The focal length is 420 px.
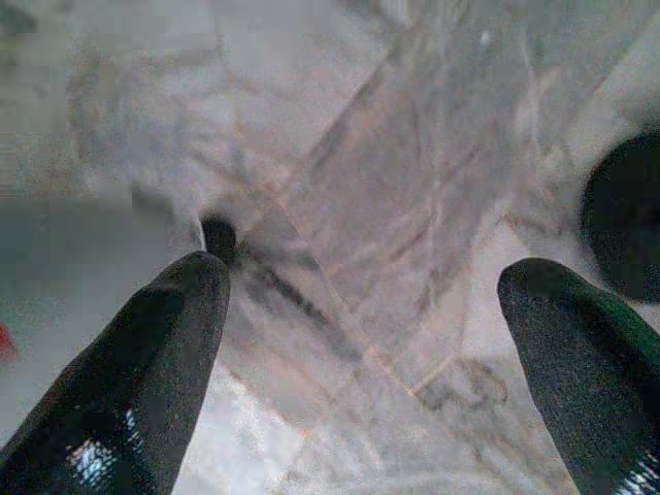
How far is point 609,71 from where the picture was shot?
68.3cm

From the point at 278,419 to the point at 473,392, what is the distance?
1.034 ft

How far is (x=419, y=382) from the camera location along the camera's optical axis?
0.658 meters

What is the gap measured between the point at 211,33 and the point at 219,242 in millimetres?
306

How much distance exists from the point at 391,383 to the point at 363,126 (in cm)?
40.3

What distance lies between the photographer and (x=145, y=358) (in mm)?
61

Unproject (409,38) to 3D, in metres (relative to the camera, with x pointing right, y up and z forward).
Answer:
(0.123, 0.314, 0.634)

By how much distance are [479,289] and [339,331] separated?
23.4cm

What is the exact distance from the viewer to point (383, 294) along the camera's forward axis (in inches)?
25.37

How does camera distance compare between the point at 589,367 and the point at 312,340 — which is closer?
the point at 589,367

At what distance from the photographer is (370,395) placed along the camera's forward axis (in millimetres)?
651

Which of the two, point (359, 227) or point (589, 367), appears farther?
point (359, 227)

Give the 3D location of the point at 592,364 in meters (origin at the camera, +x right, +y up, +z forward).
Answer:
(0.043, -0.020, 0.067)

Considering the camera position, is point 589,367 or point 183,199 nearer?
point 589,367

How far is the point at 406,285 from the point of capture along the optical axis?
25.53 inches

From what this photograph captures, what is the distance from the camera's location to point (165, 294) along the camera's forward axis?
75 mm

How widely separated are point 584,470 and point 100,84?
2.262ft

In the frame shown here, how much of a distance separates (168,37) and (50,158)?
0.793 feet

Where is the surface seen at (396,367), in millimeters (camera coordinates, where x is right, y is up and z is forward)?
(105, -197, 653)

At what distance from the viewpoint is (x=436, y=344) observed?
658mm

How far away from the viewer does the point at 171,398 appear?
0.067m
